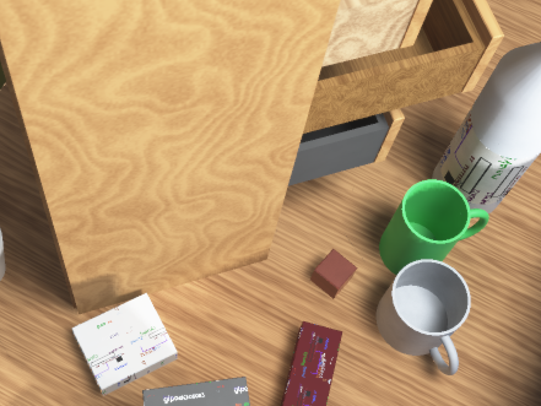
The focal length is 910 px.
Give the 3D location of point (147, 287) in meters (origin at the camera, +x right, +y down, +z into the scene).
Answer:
(-0.134, 0.092, 0.989)

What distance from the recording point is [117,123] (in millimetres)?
652

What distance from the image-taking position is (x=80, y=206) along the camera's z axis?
75.3 cm

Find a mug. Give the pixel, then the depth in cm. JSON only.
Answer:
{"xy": [426, 308], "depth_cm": 103.3}

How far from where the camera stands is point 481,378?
39.76 inches

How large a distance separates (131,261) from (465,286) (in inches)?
13.88

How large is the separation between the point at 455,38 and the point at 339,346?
34.5 centimetres

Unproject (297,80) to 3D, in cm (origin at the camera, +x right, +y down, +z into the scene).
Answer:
(2.0, -9.2, 68.6)

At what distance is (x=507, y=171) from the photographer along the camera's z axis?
97.8 centimetres

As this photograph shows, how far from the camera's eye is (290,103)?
2.349 feet

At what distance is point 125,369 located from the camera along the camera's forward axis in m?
0.943

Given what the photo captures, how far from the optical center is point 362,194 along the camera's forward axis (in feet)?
3.576

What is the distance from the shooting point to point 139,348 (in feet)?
3.128
